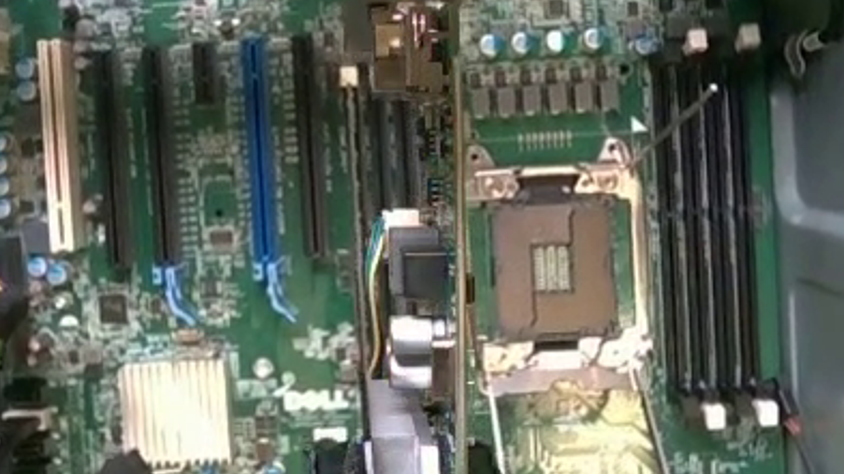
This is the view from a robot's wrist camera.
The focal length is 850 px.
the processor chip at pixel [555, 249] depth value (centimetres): 34.5
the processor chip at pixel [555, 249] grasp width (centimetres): 4.8
